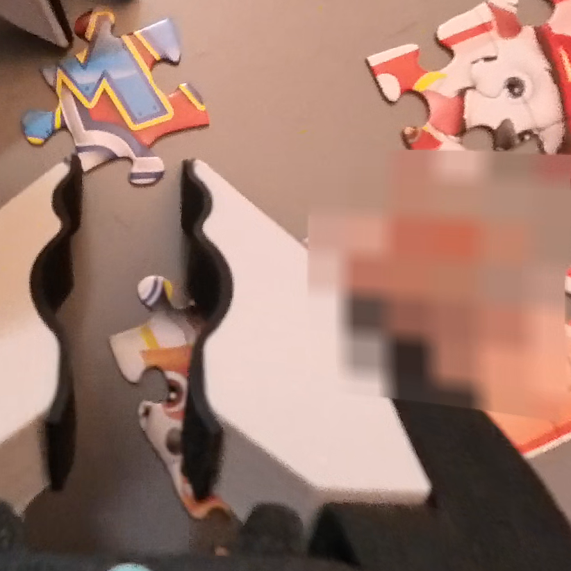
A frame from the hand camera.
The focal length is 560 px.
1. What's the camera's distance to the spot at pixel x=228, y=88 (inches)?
6.0 in
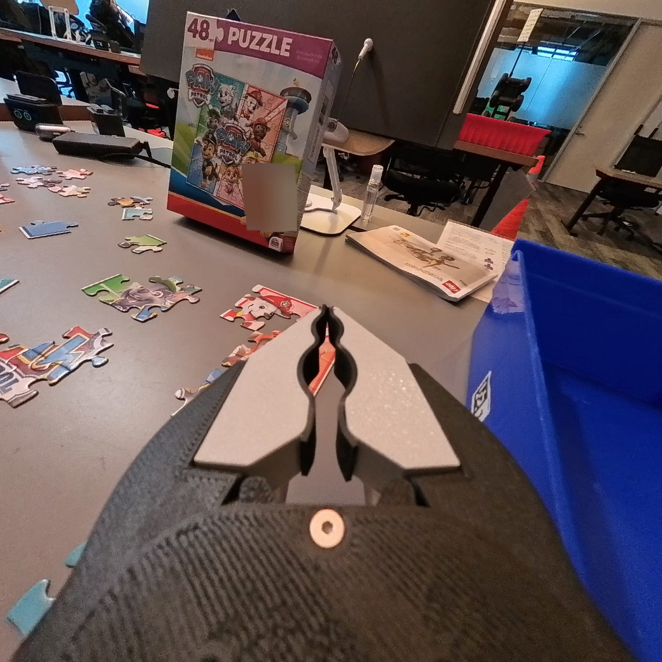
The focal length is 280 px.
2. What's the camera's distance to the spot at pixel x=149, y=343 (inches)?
8.9 in
